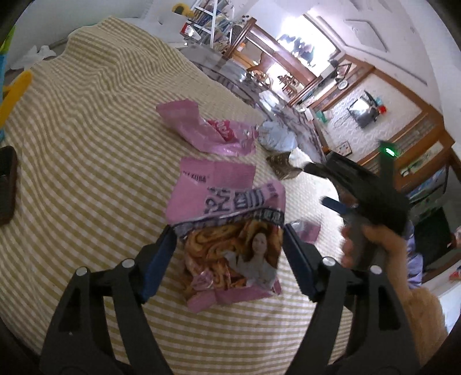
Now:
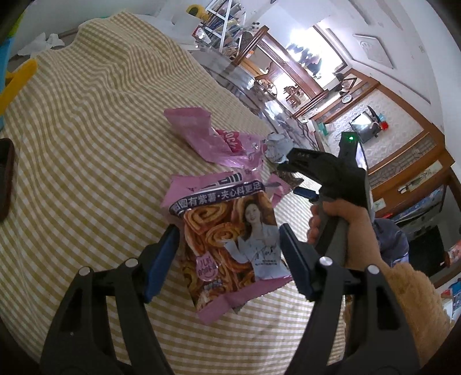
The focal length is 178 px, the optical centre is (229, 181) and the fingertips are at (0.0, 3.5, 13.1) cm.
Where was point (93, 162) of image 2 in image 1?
[91, 160]
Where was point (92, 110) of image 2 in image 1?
[87, 112]
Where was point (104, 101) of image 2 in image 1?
[98, 103]
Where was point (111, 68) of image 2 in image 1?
[103, 71]
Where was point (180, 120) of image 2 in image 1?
[171, 113]
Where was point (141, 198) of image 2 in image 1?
[138, 189]
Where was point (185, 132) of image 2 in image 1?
[177, 125]
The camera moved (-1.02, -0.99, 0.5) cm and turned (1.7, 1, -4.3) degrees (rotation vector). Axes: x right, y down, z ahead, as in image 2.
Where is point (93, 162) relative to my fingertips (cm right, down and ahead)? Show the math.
Same point in image 1: (91, 160)
Lens distortion: too large to triangulate
Depth ≈ 13.1 cm
Right of the camera ≈ -12.8 cm
Down from the camera ≈ -1.7 cm
Offset = (right, down, depth) - fingertips = (-12.8, -1.7, 13.1) - (0.0, 3.5, 13.1) = (-12.8, -5.2, 0.0) cm
Between the fingers? no
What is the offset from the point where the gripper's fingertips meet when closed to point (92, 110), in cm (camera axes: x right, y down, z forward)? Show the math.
Same point in image 1: (87, 112)
Lens distortion: too large to triangulate
Depth ≈ 13.9 cm
Right of the camera ≈ -15.1 cm
Down from the camera ≈ -7.7 cm
Offset = (right, down, depth) - fingertips = (-15.1, -7.7, 13.9) - (0.0, 3.5, 13.1) = (-15.1, -11.2, 0.8) cm
Between the fingers? no
